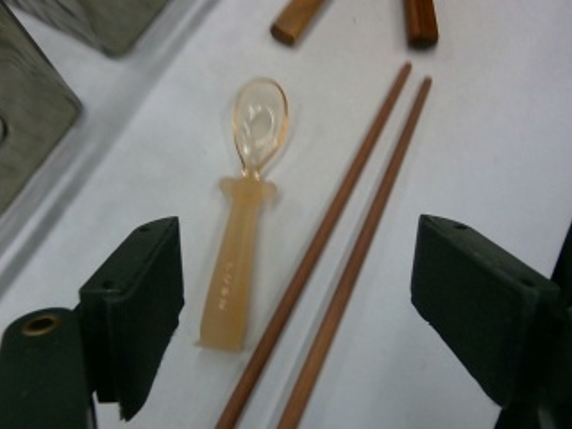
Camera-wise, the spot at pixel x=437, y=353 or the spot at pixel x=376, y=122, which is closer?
Looks like the spot at pixel x=437, y=353.

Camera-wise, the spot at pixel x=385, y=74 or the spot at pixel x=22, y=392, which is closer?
Looks like the spot at pixel x=22, y=392.

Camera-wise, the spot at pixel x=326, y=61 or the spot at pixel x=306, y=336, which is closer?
Looks like the spot at pixel x=306, y=336.

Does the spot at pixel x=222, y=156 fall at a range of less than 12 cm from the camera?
No

